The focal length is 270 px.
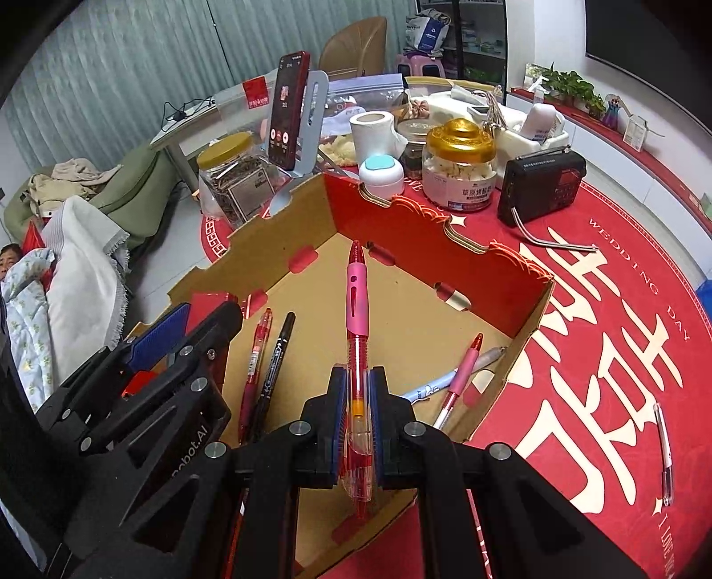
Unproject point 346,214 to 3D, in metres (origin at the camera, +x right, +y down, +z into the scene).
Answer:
(-0.013, -0.098, 0.286)

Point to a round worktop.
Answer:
[623, 285]

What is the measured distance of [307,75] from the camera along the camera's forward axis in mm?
229

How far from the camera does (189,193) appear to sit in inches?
58.31

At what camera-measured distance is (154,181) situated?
3.812 feet

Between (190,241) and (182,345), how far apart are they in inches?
52.20

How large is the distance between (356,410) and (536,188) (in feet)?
1.037

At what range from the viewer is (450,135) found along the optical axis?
268mm

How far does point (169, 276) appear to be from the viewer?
103.7 cm

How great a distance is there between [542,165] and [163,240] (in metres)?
1.646

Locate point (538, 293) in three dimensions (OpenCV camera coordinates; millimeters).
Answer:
(130, -8, 168)

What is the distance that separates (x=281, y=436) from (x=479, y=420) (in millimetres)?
104

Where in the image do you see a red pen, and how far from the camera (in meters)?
[254, 356], 0.244 meters

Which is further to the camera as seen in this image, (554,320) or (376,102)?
(376,102)

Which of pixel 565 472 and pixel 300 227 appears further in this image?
pixel 300 227

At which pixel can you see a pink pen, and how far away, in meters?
(357, 303), 0.132 meters

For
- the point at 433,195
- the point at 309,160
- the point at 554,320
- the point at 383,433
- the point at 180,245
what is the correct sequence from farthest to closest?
the point at 180,245, the point at 433,195, the point at 309,160, the point at 554,320, the point at 383,433

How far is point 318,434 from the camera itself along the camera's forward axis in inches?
3.00

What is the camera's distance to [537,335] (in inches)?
8.71

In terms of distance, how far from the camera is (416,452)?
0.069 m
